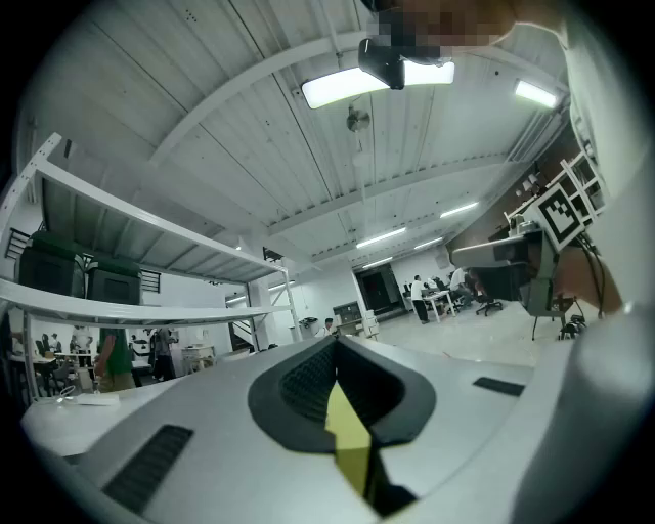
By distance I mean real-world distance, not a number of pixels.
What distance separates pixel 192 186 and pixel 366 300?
5415 mm

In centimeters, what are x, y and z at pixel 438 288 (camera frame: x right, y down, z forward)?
(344.7, 81.3, 430.9)

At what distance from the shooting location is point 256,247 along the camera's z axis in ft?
6.816

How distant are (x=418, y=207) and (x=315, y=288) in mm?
4058

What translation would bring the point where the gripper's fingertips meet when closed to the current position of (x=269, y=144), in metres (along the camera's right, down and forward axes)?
(-0.611, -1.231, 1.155)

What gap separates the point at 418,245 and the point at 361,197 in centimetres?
386.5

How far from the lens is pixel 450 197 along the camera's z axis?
312.6 cm

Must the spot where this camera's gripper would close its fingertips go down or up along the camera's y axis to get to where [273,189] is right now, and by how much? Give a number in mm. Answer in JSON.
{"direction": "up", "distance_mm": 1012}

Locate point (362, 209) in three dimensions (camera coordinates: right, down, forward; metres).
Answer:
(0.635, -1.041, 2.886)

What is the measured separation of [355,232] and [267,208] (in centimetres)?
228.7

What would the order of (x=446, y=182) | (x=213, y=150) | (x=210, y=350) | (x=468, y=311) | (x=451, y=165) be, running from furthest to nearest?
1. (x=468, y=311)
2. (x=210, y=350)
3. (x=446, y=182)
4. (x=451, y=165)
5. (x=213, y=150)

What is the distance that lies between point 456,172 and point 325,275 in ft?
15.286

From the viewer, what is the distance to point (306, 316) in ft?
17.124

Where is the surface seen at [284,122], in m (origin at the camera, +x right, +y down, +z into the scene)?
(-0.419, -1.276, 1.086)

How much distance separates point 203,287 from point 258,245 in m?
3.067

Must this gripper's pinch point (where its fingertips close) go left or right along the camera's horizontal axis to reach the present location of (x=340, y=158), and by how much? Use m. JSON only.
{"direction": "right", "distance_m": 0.114}

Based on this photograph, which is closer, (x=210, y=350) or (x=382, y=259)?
(x=210, y=350)

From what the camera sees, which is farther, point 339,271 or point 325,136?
point 339,271

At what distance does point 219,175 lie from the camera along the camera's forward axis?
136.3 centimetres

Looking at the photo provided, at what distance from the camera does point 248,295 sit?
5.818 feet

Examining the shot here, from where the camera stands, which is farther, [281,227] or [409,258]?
[409,258]

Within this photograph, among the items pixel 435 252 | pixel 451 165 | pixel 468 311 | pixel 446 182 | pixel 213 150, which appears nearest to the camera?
pixel 213 150

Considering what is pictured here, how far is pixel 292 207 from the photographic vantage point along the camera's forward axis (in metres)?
2.298

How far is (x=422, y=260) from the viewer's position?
204.50 inches

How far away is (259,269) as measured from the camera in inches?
59.33

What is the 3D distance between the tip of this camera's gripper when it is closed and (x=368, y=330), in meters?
5.317

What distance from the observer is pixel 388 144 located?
1.580 metres
